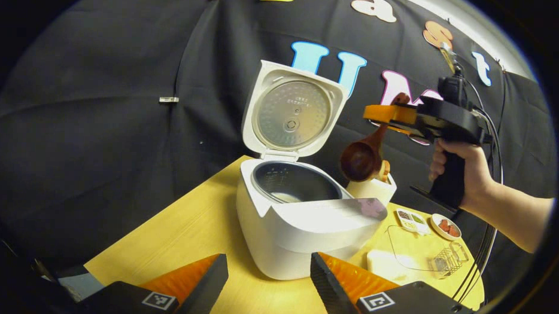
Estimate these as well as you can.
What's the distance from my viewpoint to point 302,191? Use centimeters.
51.4 centimeters
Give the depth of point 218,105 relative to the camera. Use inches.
33.3 inches
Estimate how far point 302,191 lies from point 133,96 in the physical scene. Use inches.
30.2 inches
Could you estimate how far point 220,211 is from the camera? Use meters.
0.465 meters
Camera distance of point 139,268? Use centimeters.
21.7 centimeters
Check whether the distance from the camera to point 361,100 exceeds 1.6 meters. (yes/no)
no
